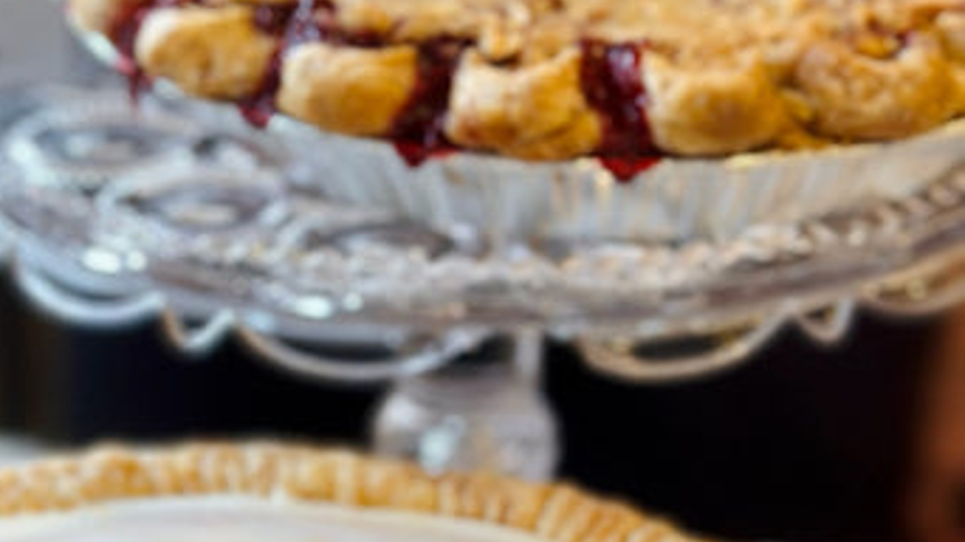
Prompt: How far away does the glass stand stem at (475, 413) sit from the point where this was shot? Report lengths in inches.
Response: around 31.6 inches

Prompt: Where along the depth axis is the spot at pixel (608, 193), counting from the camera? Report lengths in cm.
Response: around 69.6 centimetres

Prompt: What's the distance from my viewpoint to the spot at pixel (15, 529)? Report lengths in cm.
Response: around 67.6 centimetres

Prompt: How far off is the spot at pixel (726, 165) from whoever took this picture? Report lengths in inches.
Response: around 27.0 inches

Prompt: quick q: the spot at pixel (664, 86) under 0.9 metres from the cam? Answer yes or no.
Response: yes

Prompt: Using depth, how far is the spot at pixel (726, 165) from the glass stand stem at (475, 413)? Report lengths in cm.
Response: around 13.0 centimetres

